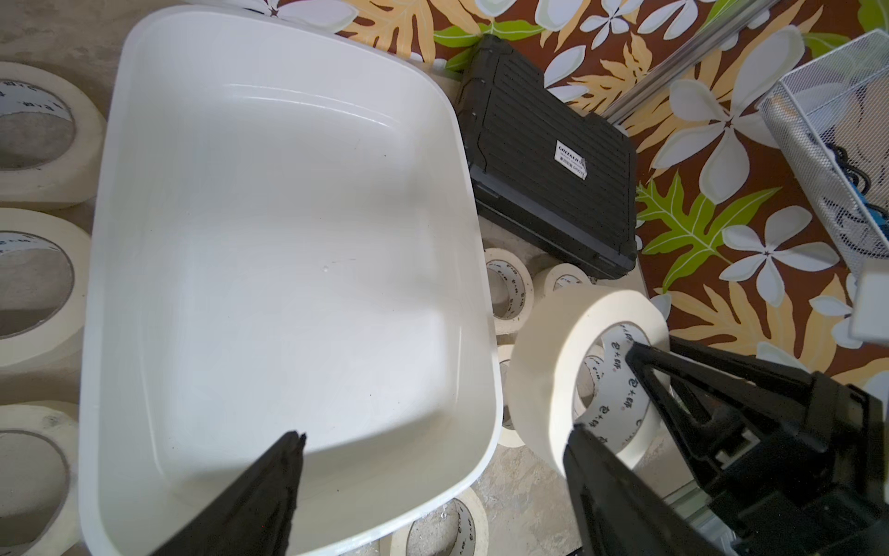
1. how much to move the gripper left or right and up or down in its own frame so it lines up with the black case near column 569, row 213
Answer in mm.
right: 197 / down: 50
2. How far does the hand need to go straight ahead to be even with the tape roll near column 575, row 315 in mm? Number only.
85
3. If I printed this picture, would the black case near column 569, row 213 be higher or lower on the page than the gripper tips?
higher
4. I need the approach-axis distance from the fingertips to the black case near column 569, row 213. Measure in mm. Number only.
401
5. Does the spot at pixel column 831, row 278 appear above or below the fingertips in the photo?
above
